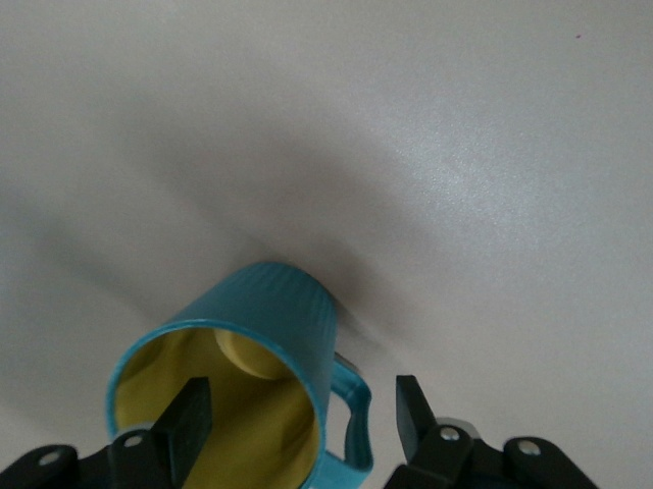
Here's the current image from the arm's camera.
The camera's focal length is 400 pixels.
Question: How far ahead of the fingertips, along the gripper's axis, is the cup located at (275, 306) in inches? Reply in plain English.
Answer: Around 0.4 inches to go.

Question: Compute the up-down displacement of the cup located at (275, 306) from the gripper's pointing axis in the end effector's frame. Measure in inches. Reply in plain English.
Answer: You need 1.3 inches up.

Question: Is the cup located at (275, 306) right of the gripper or left of it? Reply in plain English.
Answer: The cup located at (275, 306)? left.

